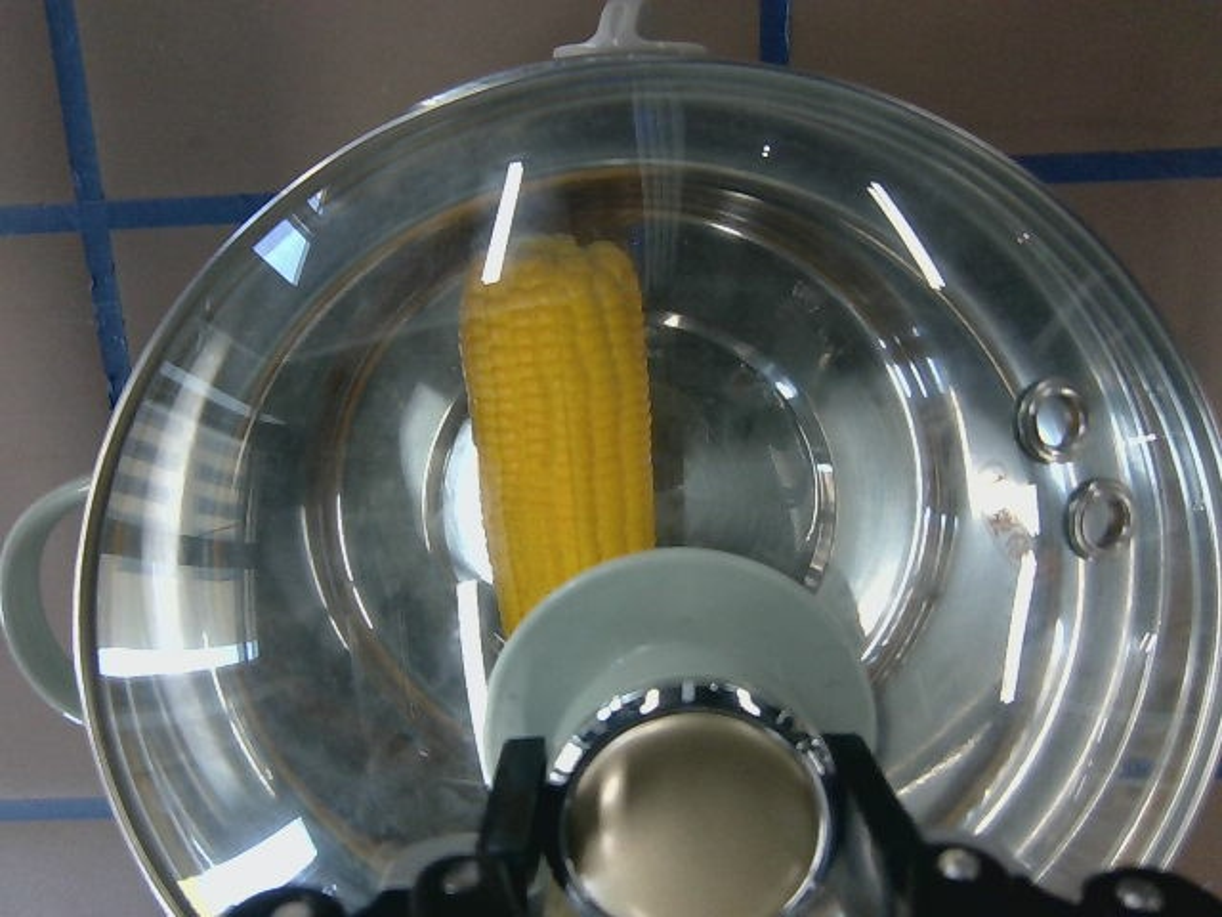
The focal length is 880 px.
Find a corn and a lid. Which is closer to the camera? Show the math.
Corn: pixel (554, 333), depth ≈ 22.3 cm
Lid: pixel (919, 402), depth ≈ 26.2 cm
Compare the depths: 22.3 < 26.2
Closer to the camera: corn
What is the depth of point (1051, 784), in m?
0.214
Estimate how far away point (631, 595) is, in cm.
15.3
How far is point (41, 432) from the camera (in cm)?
32.8
